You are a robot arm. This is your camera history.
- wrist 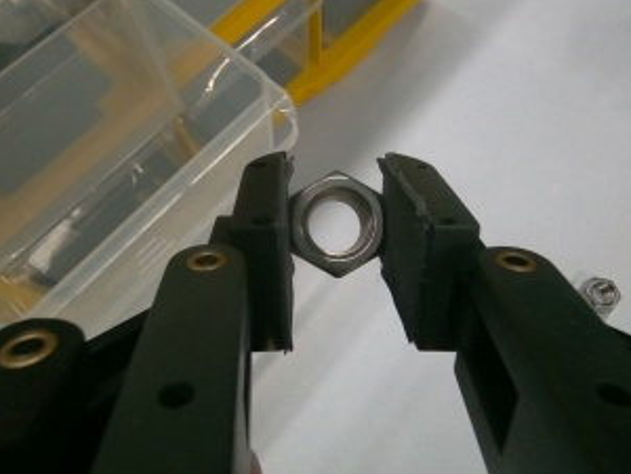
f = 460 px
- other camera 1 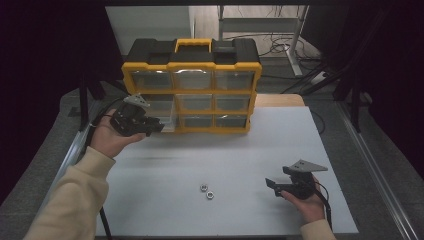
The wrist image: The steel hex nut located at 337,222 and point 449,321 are twenty-four centimetres apart.
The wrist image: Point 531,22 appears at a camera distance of thirty-nine centimetres.
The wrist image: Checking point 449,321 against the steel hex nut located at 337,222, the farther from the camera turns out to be the steel hex nut located at 337,222.
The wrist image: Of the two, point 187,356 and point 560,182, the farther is point 560,182.
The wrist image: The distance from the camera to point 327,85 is thirty-six centimetres.
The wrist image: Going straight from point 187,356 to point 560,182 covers thirty-four centimetres.
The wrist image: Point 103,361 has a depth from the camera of seven centimetres.
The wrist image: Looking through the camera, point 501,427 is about seven centimetres away.
